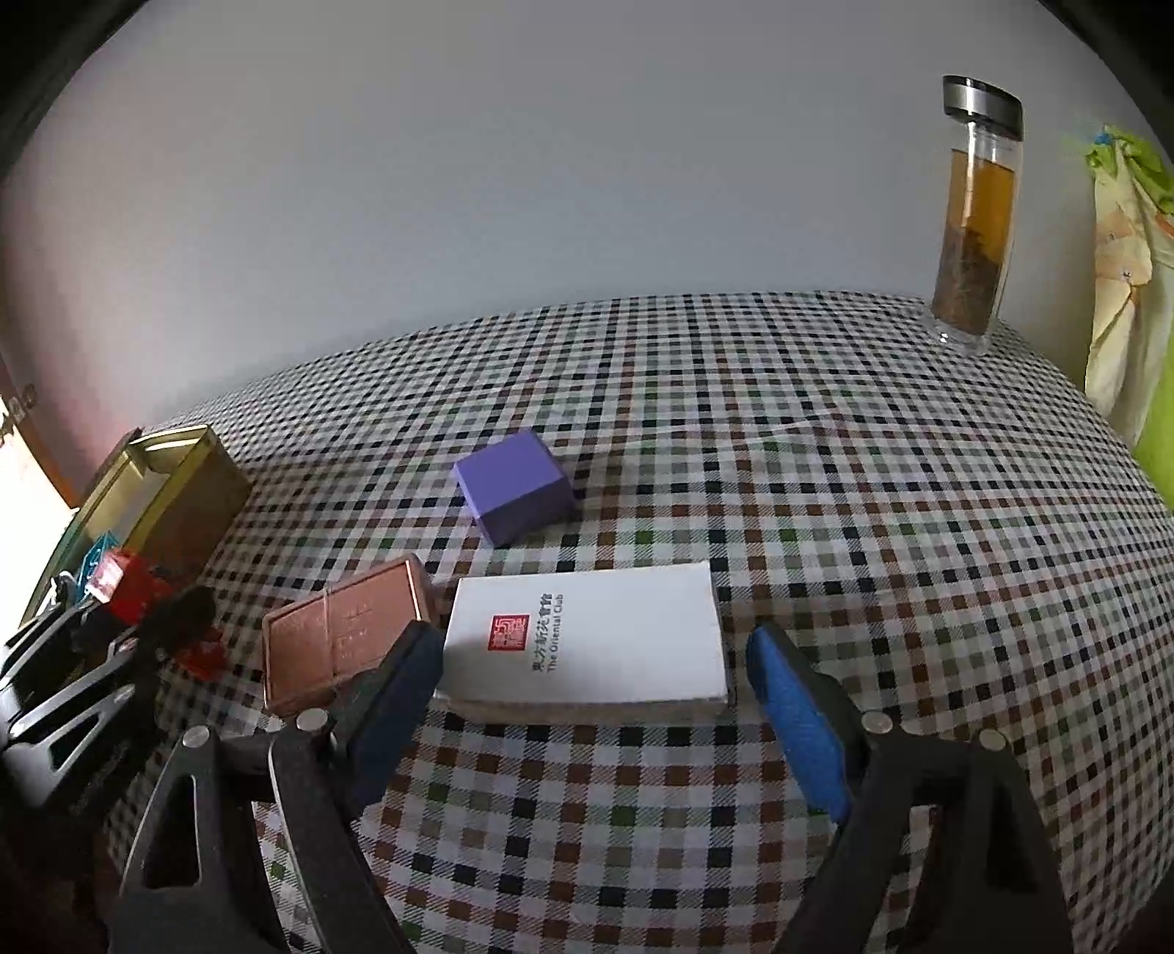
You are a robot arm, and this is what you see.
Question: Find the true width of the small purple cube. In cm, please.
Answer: 3.7 cm

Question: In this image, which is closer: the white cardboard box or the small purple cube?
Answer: the white cardboard box

